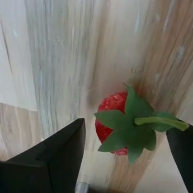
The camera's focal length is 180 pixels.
In tool coordinates, the vertical delta from the gripper's pointing axis to the red strawberry located at x=112, y=123 is 1.5 centimeters up.
To line the gripper up with the red strawberry located at x=112, y=123, it needs to move 0.8 centimeters to the left.
